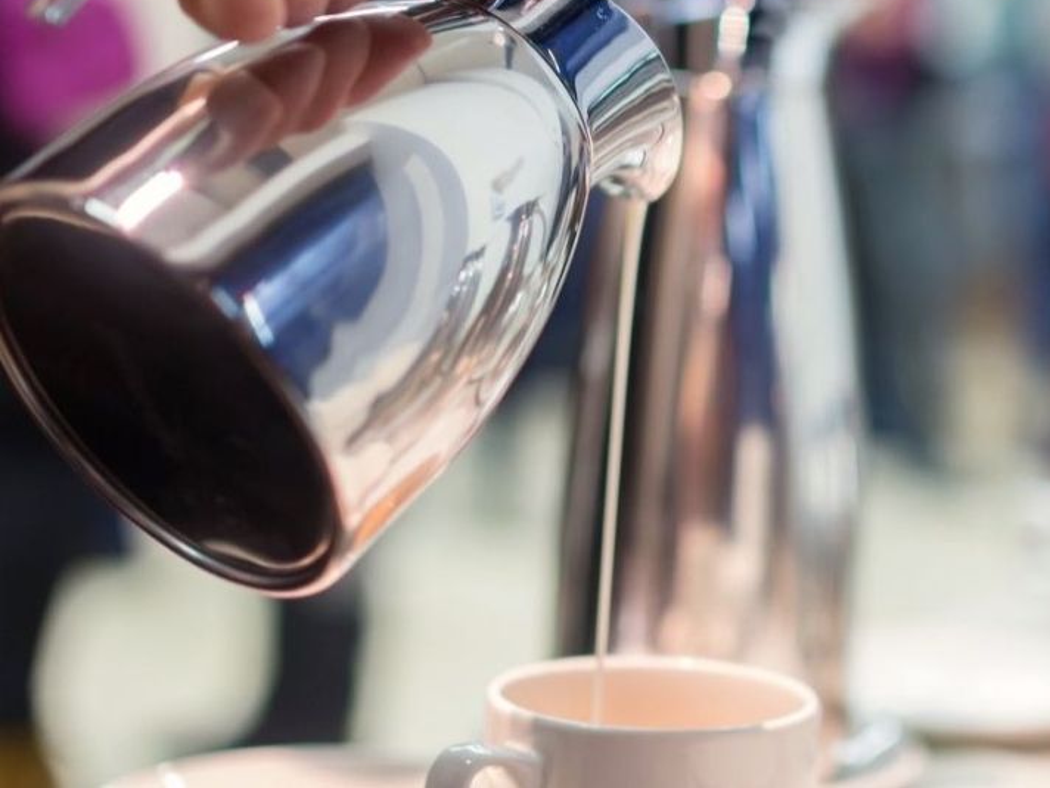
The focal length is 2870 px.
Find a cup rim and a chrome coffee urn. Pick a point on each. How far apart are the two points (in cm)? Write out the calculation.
Cup rim: pixel (656, 663), depth ~ 85.3 cm
Chrome coffee urn: pixel (735, 369), depth ~ 99.3 cm
Offset across the image ~ 9.0 cm
Depth offset = 99.3 - 85.3 = 14.0 cm
Total distance = sqrt(offset across the image**2 + depth offset**2) = sqrt(9.0**2 + 14.0**2) = 16.6 cm
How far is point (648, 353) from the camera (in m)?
0.999
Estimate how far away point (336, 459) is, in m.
0.683
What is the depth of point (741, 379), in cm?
99.3
